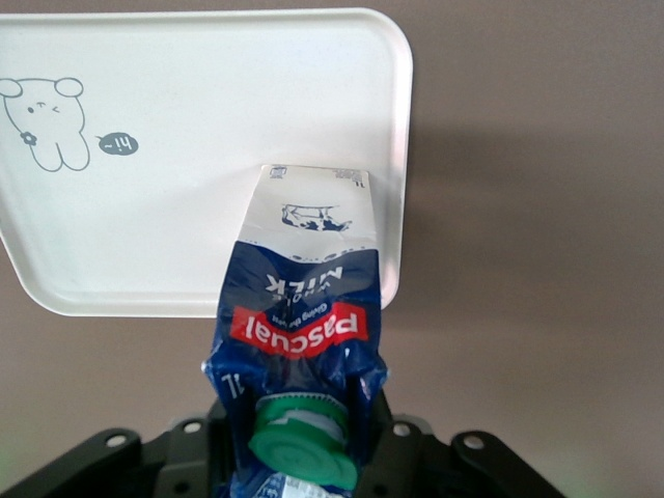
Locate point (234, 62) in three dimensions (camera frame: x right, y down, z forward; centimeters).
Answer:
(-6.4, -12.1, 25.7)

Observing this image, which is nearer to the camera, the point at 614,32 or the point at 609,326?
the point at 614,32

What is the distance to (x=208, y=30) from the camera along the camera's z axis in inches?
9.78

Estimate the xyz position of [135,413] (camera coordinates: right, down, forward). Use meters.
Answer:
(-0.202, 0.166, 0.405)

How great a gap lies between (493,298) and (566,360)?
4.07 inches

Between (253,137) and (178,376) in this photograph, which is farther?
(178,376)

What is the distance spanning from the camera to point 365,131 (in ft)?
0.897

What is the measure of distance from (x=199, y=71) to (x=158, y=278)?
0.170 metres

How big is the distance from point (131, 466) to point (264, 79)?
0.230m

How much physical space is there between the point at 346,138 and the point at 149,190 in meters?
0.151

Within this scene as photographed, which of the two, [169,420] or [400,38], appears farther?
[169,420]

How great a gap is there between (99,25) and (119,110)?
0.051 m

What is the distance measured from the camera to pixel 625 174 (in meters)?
0.284

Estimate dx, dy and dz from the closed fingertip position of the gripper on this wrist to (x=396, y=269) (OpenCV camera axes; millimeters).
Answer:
(60, -45, 152)

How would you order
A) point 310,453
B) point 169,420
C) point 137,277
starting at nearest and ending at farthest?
point 310,453 → point 137,277 → point 169,420

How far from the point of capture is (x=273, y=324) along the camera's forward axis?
14.1 centimetres

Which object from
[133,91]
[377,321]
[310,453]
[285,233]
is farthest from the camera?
[133,91]

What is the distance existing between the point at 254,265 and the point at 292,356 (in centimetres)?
4.6

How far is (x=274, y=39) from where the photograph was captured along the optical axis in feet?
0.821

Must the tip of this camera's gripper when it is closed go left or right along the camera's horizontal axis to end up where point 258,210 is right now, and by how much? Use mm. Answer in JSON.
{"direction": "left", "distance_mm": 28}

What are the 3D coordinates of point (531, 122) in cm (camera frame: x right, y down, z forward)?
(13.3, -8.6, 27.0)

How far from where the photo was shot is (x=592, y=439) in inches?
16.01

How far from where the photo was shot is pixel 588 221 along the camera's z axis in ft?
0.985

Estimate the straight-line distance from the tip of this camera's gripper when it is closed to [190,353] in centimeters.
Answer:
23.9

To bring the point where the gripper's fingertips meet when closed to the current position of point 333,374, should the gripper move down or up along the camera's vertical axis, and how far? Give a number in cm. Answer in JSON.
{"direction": "up", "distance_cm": 2.1}

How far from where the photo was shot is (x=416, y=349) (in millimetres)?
358

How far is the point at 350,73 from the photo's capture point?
257mm
